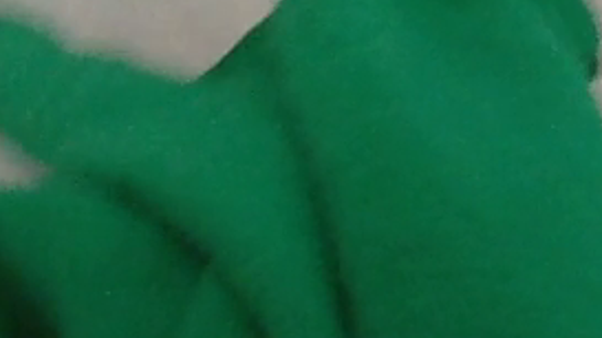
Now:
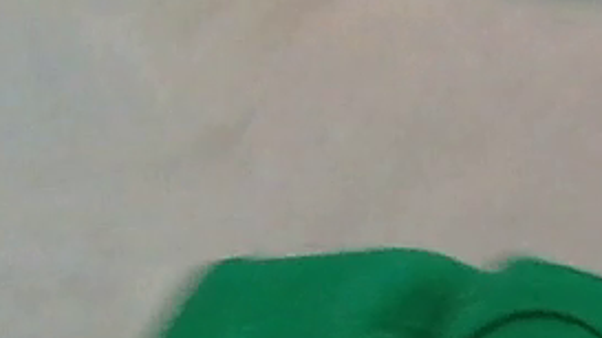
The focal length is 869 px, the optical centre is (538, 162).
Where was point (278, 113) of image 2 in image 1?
out of view
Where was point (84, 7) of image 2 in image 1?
out of view
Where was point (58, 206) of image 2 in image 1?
out of view
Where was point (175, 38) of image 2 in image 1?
out of view
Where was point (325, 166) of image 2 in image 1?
out of view
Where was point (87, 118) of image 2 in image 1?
out of view
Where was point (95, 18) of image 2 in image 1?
out of view
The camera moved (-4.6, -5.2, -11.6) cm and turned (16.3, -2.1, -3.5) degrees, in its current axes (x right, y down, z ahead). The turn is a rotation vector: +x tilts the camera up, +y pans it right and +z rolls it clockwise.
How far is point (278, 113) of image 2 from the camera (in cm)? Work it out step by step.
Same point in image 1: out of view, so can't triangulate
Estimated depth ≈ 49.9 cm
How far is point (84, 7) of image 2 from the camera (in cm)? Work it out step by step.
Same point in image 1: out of view, so can't triangulate
Estimated depth ≈ 47.8 cm
